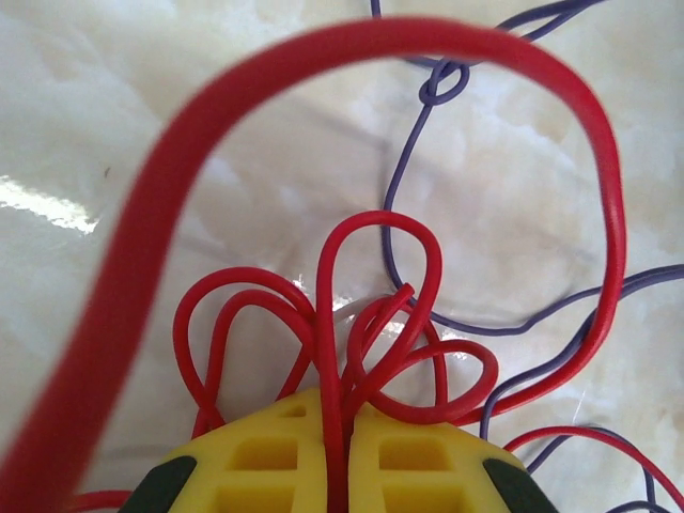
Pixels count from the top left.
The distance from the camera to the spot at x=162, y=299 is 84 mm.
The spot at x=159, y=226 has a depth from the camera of 82 mm.
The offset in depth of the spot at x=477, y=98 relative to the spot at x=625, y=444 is -24 mm.
